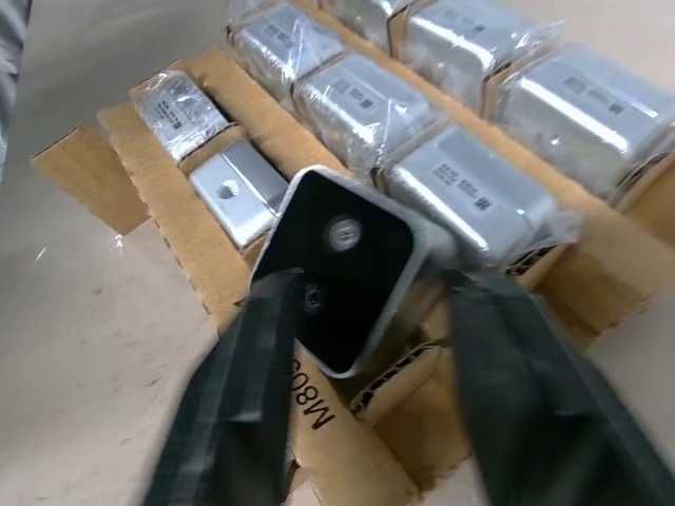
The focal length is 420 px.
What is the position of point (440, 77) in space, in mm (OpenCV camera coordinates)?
(36, -58, 140)

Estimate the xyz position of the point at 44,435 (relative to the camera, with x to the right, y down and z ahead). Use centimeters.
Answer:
(-11.0, 7.1, 15.8)

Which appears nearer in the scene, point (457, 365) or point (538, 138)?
point (457, 365)

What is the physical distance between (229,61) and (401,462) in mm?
159

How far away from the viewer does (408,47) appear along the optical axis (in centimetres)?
14.8

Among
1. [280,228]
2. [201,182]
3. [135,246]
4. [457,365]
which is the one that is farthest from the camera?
[135,246]

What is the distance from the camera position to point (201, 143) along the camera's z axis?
0.456 feet

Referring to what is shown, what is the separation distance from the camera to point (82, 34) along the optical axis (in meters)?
0.291

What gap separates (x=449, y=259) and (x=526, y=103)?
5.8 centimetres

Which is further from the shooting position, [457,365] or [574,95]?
[574,95]

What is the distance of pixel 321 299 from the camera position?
3.91 inches

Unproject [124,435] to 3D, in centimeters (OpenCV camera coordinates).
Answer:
(-7.6, 6.8, 15.0)

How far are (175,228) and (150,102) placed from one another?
53 mm

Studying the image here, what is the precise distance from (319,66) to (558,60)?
74mm

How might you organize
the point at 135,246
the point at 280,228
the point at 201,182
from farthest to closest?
the point at 135,246 > the point at 201,182 > the point at 280,228

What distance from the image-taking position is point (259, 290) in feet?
0.284

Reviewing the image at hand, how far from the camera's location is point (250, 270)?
0.123 metres

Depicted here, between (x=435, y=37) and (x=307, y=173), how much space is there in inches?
2.96

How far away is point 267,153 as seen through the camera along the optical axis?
140 millimetres

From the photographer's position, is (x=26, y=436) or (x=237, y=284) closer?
(x=237, y=284)

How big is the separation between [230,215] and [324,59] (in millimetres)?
63

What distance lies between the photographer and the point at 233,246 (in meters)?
0.129

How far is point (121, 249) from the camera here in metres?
0.190
